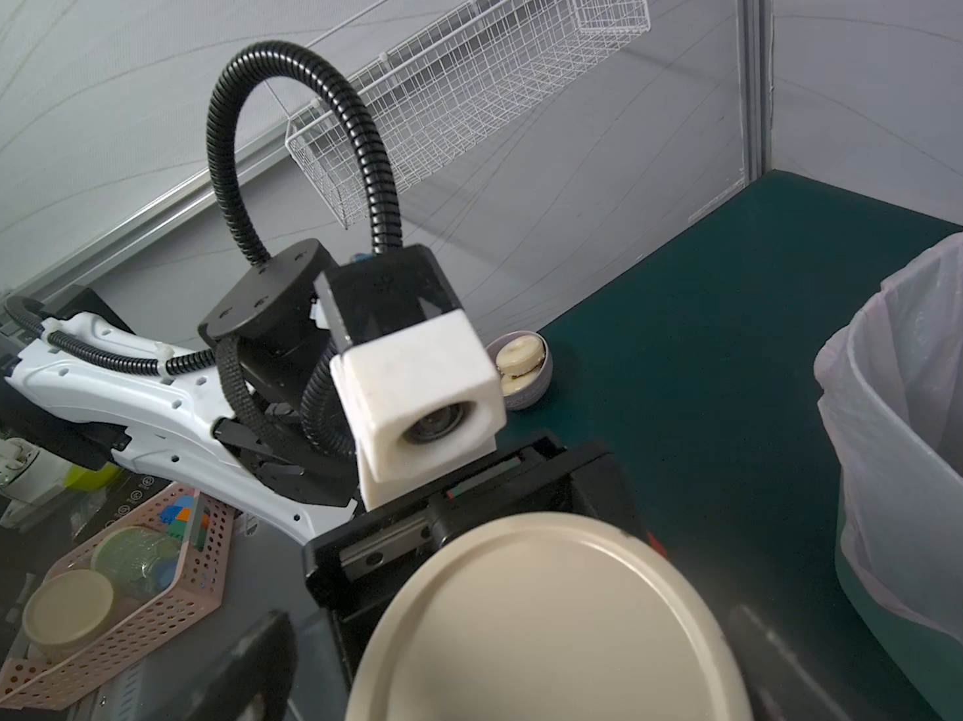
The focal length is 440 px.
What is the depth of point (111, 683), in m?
0.616
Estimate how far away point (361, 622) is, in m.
0.141
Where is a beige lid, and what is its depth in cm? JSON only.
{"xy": [547, 668], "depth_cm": 9.5}
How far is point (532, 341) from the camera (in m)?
0.629
